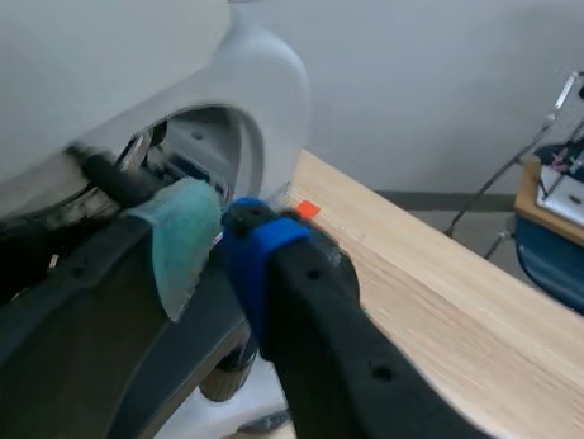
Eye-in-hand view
### Camera distance of pixel <466, 88>? A rough figure will do.
around 1.4 m

### Camera distance of pixel <435, 43>? A rough figure will do.
around 1.2 m

### Camera distance of pixel <107, 255>? A rough figure will do.
around 0.1 m

### Camera distance of pixel <571, 15>? A rough figure will do.
around 1.2 m

